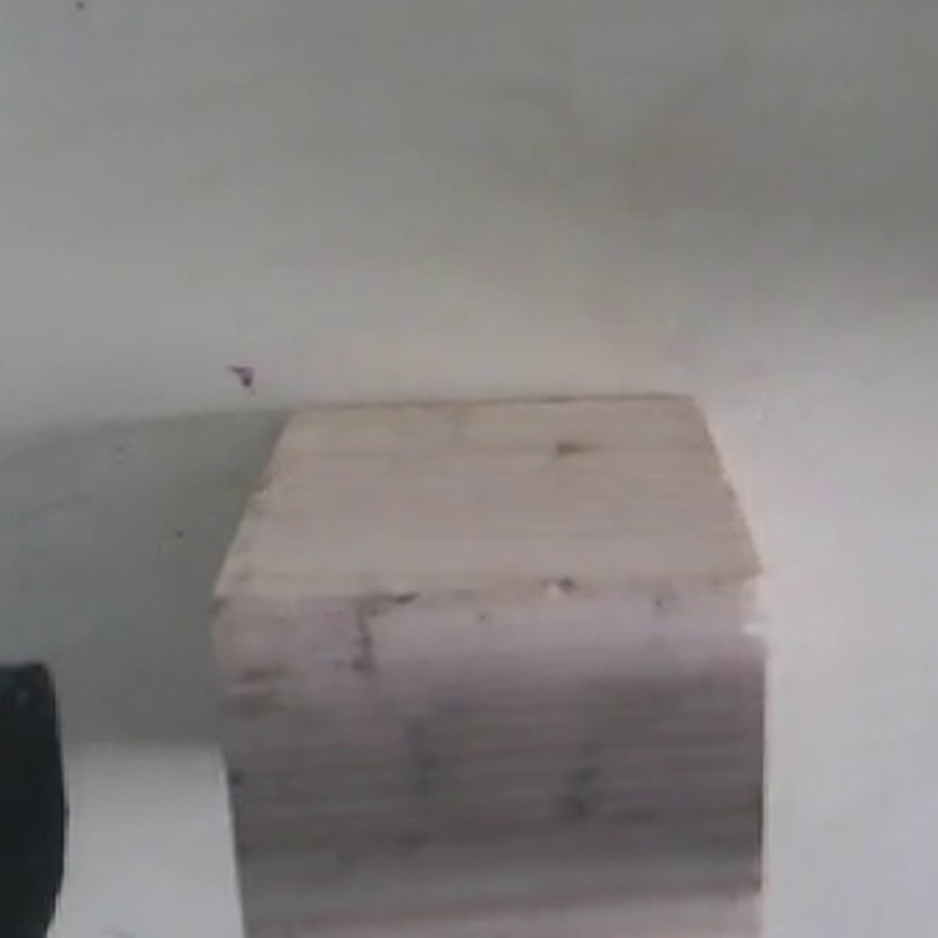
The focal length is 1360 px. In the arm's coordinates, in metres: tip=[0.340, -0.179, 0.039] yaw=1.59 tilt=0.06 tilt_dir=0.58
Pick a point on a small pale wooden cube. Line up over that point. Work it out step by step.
Small pale wooden cube: at (489, 650)
Where the gripper would land: (542, 753)
Offset right in the picture: about -0.004 m
Offset up in the picture: about 0.011 m
Picture right, in the arm's axes = (cos(yaw), sin(yaw)) = (cos(1.59), sin(1.59)) = (-0.019, 1.000)
Picture up, in the arm's axes = (-sin(yaw), cos(yaw)) = (-1.000, -0.019)
Move = offset right * picture right + offset up * picture up = -0.004 * (-0.019, 1.000) + 0.011 * (-1.000, -0.019) = (-0.011, -0.004) m
New position = tip + move = (0.340, -0.179) + (-0.011, -0.004) = (0.329, -0.183) m
Length of the move = sqrt((-0.011)^2 + (-0.004)^2) = 0.012 m
Lined up before the move (within 0.02 m)? 0.012 < 0.02, so yes
